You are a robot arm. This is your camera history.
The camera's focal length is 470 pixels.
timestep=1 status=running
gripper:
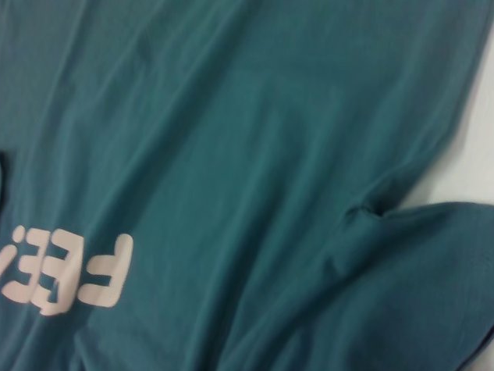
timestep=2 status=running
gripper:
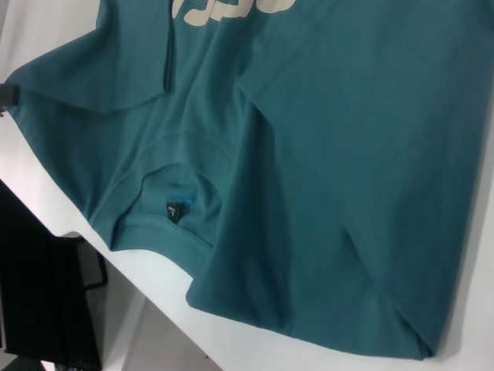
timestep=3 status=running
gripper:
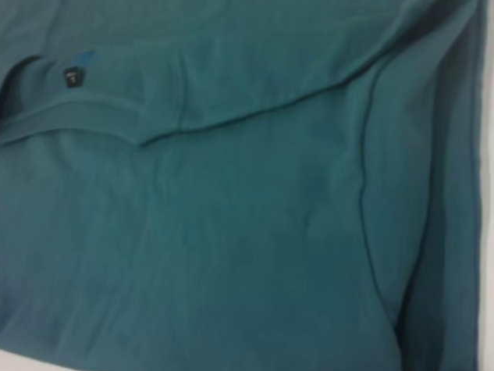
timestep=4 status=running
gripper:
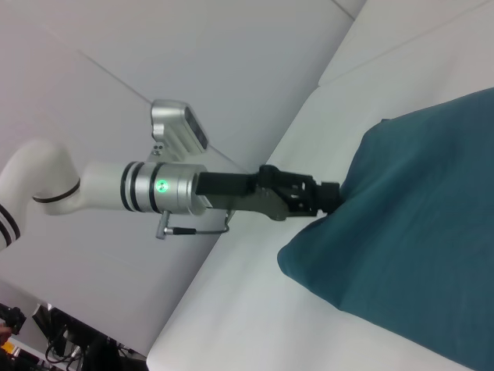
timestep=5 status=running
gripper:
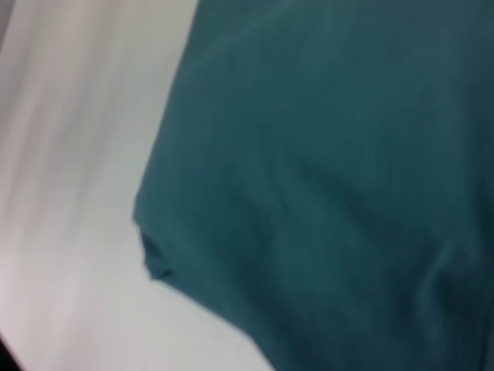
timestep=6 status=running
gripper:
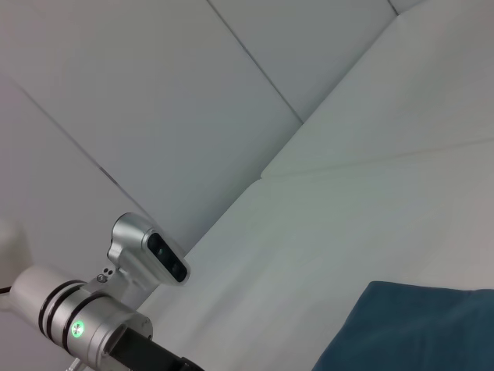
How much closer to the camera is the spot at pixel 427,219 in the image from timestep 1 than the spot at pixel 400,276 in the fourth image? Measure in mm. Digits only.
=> 156
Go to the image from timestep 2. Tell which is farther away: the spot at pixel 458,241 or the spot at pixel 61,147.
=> spot at pixel 61,147
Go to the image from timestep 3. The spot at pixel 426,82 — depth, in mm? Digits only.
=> 240
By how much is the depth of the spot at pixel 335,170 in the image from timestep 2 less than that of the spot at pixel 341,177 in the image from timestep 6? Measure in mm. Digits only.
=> 425
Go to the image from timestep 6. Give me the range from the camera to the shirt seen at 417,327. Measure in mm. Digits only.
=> 366
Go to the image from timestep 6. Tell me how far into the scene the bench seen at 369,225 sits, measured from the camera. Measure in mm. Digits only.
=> 532
